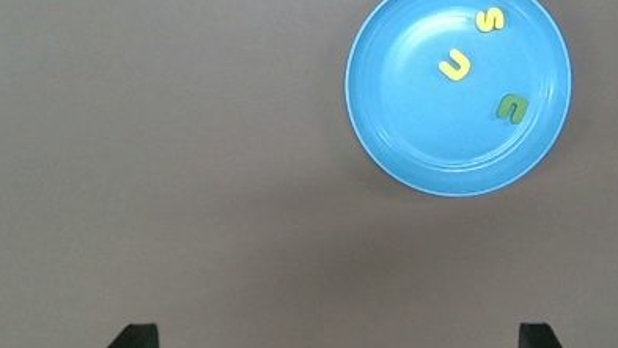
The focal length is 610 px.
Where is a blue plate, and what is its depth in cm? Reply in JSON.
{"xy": [456, 123], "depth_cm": 55.1}
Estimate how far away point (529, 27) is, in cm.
53.7
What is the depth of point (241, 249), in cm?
57.2
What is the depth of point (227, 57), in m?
0.549
